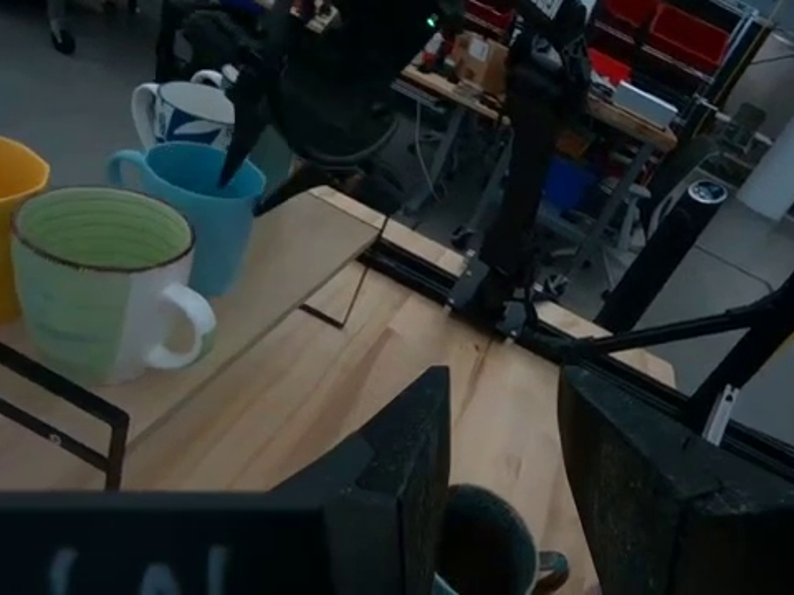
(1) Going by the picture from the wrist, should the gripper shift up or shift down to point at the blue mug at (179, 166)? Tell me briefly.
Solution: Camera frame says up.
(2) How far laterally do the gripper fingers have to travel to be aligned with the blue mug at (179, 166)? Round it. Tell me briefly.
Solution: Best guess: 0.23m left.
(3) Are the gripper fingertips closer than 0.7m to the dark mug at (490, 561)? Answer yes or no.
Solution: Yes.
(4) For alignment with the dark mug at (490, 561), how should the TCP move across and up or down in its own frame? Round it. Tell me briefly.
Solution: Go 0.01m right and 0.30m down.
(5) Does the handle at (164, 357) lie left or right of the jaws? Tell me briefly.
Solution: It's left for the handle at (164, 357).
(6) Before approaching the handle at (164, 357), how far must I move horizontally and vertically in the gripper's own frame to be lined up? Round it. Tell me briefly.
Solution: Move 0.19m left and 0.09m down.
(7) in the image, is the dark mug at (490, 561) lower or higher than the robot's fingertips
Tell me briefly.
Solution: The dark mug at (490, 561) is lower in the image.
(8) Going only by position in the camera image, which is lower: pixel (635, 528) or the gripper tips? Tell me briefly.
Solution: Pixel (635, 528) is lower in the camera image.
